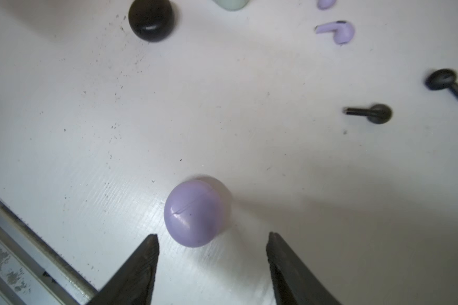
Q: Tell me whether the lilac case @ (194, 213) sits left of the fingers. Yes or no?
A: Yes.
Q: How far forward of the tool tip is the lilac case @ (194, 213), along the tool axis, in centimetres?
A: Around 3.8 centimetres.
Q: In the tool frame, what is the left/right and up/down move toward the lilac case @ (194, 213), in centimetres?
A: 1.3 centimetres to the left, 2.0 centimetres down.
